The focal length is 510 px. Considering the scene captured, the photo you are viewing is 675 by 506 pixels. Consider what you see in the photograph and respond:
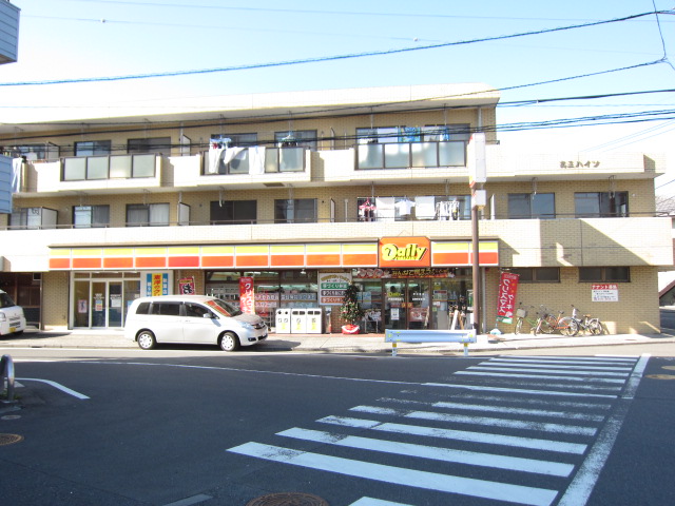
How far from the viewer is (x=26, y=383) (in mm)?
10719

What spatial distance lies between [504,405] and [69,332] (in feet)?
65.2

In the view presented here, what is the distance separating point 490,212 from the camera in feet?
68.2

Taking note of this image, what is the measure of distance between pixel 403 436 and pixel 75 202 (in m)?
22.2

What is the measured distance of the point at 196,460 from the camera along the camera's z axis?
5.78 metres

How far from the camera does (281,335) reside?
20172mm

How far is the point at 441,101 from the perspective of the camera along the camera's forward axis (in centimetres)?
2091

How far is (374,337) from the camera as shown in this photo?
63.7 feet

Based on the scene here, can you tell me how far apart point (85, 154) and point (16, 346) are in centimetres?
957

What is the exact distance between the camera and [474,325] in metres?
18.0

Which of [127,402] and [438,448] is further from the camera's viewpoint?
[127,402]

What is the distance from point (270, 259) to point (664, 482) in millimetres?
16236

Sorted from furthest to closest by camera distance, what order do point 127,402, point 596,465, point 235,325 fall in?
point 235,325, point 127,402, point 596,465

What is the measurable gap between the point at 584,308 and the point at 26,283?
24.1 m

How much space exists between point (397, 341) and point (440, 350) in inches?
61.7

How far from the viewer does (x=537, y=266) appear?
1948cm

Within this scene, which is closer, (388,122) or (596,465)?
(596,465)

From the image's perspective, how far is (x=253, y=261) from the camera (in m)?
20.1

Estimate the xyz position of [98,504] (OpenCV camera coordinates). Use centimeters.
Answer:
(-214, 225, 461)

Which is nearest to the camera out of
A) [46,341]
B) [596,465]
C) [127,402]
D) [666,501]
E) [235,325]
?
[666,501]

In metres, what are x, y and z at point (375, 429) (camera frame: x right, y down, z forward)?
(0.51, 2.36, 6.88)

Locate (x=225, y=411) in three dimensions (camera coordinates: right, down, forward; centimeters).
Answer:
(-175, 248, 804)

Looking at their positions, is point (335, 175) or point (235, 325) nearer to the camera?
point (235, 325)
